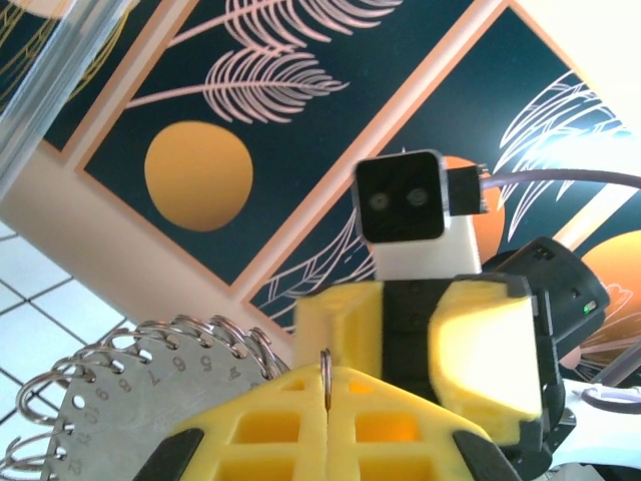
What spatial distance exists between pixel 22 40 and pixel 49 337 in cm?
39.6

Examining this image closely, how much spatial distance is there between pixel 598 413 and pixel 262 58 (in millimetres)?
590

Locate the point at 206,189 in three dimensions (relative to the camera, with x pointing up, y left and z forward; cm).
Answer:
(8.7, 18.3, 64.9)

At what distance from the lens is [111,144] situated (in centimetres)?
63.6

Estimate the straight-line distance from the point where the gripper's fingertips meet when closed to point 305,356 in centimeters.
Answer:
3.3

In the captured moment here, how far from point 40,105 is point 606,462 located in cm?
81.5

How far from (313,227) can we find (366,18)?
0.325 meters

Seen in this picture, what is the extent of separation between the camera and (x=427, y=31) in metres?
0.580

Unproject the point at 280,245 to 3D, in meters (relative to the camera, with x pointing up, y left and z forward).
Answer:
(-0.004, 0.063, 0.667)

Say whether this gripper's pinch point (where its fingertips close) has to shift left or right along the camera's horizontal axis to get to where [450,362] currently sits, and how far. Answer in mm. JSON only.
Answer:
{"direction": "right", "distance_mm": 32}

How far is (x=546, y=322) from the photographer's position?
0.169 m

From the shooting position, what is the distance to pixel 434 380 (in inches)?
3.99

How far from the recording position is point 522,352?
0.110m

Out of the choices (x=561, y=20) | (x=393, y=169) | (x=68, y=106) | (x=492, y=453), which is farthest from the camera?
(x=68, y=106)

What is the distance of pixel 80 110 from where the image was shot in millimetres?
624

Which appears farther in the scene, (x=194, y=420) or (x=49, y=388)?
(x=49, y=388)

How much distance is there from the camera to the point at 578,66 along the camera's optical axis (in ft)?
1.917

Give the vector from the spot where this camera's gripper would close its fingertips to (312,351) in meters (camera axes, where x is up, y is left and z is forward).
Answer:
(0.001, 0.003, 0.029)

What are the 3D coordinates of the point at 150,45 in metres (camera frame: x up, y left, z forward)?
(0.300, 0.256, 0.599)

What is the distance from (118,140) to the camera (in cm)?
63.4

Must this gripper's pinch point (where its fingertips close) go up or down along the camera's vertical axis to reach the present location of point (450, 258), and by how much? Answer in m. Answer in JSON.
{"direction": "up", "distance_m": 0.027}

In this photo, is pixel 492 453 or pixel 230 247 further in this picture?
pixel 230 247

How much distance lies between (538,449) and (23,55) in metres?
0.718

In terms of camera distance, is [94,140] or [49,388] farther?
[94,140]

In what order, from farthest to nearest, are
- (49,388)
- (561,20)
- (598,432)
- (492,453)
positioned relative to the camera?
(561,20), (49,388), (598,432), (492,453)

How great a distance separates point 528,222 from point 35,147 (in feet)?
2.660

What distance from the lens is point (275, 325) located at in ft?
2.299
